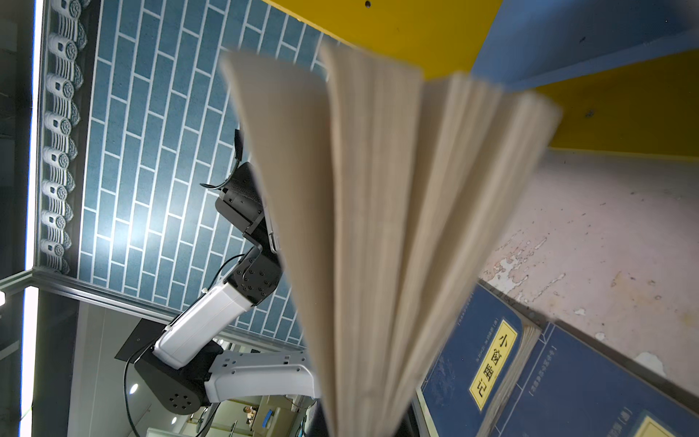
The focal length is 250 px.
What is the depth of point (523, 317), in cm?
26.6
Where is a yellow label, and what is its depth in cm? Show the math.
Position in the image: (498, 351)
Edges: (474, 399), (510, 326)
Apparent size = sqrt((510 - 474)^2 + (399 - 326)^2) = 81 px
True size: about 9.1 cm
Distance from the camera = focal length * true size / apparent size = 250 * 9.1 / 81 = 28.1 cm
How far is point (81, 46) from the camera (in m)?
0.532
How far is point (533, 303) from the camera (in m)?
0.270
